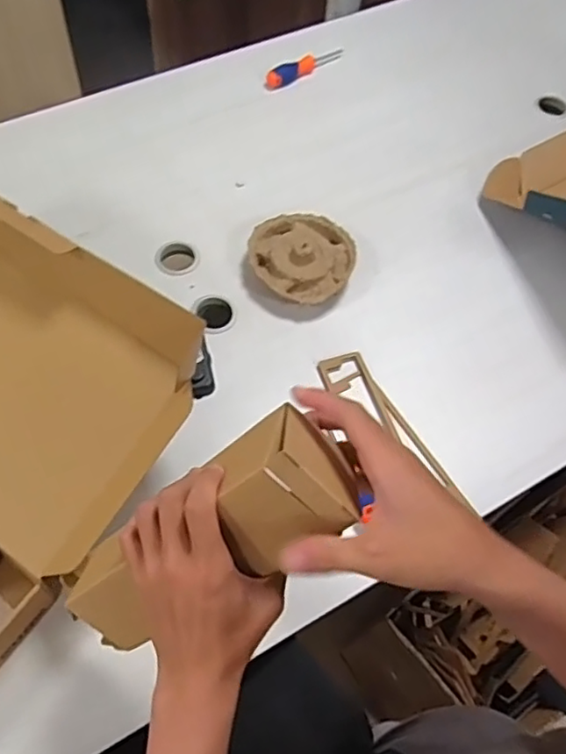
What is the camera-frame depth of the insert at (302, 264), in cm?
96.7
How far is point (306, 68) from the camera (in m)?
1.202
